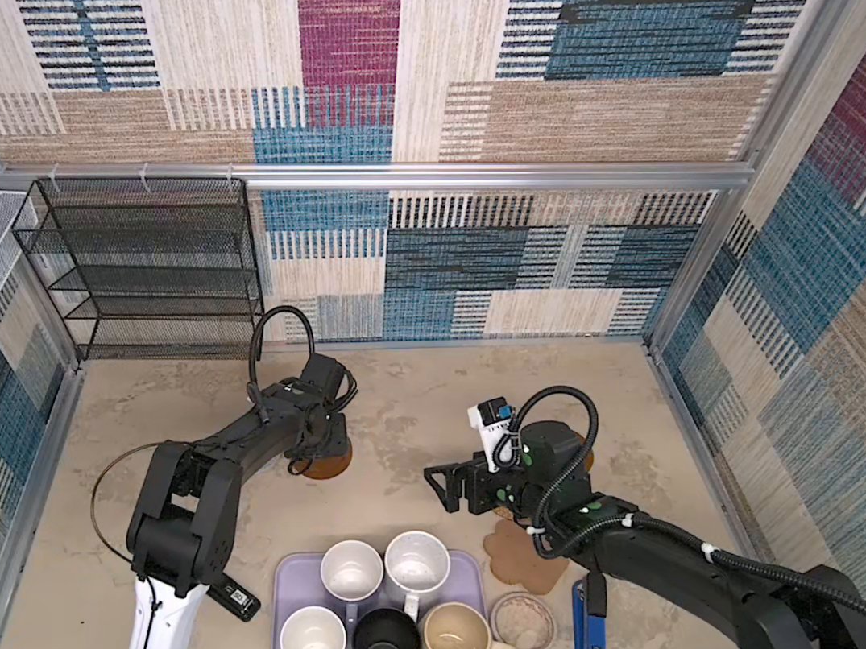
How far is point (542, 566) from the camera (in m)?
0.928
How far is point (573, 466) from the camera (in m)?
0.689
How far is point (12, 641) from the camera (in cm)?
89.9
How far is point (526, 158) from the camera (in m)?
0.968
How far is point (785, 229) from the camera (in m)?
0.902
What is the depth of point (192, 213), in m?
1.031
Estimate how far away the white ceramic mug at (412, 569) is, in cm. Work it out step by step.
Opposite edges: (395, 606), (430, 532)
Actual span: about 11.3 cm
Span in pixels = sqrt((430 - 395)^2 + (606 - 532)^2) = 82 px
Focal length: about 610 px
Depth = focal length * actual span / span in pixels = 610 * 11.3 / 82 = 84.1 cm
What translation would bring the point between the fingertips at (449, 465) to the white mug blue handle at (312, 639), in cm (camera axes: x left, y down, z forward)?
19.8, 23.9, -4.5
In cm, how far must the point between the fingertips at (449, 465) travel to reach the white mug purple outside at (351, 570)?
21.1
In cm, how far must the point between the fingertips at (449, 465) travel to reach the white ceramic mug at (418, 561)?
15.4
